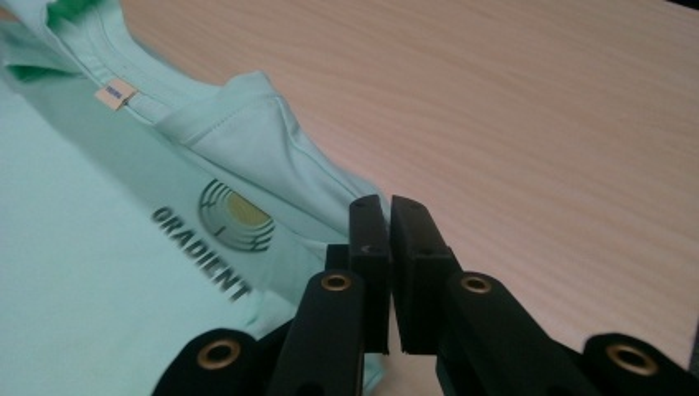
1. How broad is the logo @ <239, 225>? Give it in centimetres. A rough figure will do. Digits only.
2
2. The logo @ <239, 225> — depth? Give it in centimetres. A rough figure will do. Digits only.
17
